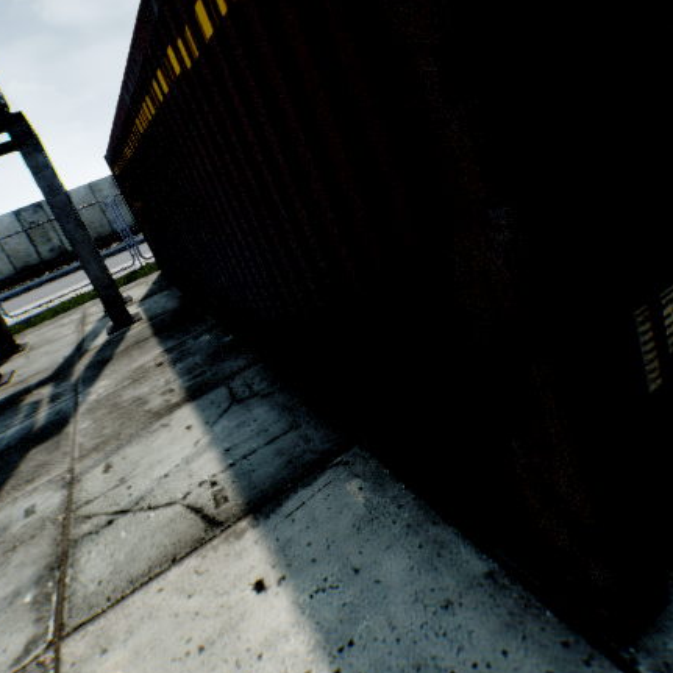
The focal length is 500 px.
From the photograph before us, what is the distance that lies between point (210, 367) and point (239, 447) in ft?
5.91

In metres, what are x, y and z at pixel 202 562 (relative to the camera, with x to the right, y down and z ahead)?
(-0.73, 1.20, 2.83)

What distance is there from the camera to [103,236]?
84.7 ft

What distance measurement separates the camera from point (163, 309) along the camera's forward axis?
853cm

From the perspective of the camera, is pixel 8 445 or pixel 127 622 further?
pixel 8 445

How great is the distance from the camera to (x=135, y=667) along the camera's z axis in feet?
7.89

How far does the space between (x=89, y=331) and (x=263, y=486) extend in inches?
283

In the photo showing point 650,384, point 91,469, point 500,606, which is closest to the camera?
point 650,384

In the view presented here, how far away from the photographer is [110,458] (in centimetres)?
431

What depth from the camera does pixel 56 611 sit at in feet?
9.55

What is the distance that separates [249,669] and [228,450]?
1.69m

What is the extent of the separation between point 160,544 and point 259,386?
65.0 inches

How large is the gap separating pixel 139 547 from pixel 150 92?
11.5 ft

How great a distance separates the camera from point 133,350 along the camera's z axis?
6961 millimetres

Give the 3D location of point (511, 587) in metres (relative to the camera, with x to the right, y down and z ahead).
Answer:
(0.68, 0.97, 2.09)

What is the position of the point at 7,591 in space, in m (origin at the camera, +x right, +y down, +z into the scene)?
(-2.03, 1.54, 3.23)

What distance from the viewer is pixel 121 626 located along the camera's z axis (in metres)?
2.64

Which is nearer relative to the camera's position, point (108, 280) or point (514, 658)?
point (514, 658)

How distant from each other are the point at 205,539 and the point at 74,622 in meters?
0.74

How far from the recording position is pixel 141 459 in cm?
409

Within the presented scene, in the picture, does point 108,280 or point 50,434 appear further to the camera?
point 108,280

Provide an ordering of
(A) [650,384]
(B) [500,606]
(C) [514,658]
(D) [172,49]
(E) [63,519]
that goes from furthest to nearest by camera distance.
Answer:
(E) [63,519], (D) [172,49], (B) [500,606], (C) [514,658], (A) [650,384]

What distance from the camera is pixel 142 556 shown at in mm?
3052
